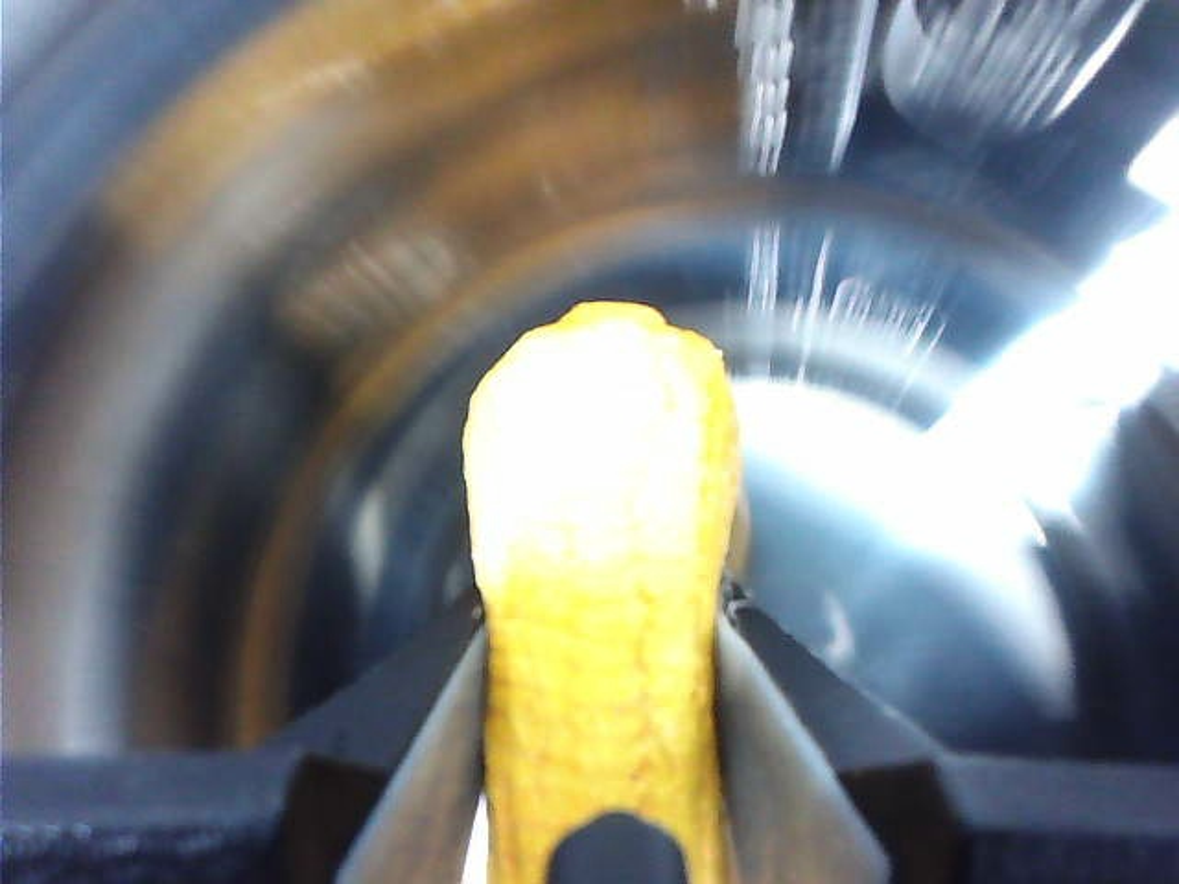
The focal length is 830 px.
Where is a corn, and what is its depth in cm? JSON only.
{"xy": [599, 441], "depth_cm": 10.1}
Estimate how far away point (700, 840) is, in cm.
10.0
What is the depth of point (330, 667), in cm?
17.5
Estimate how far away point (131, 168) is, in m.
0.120
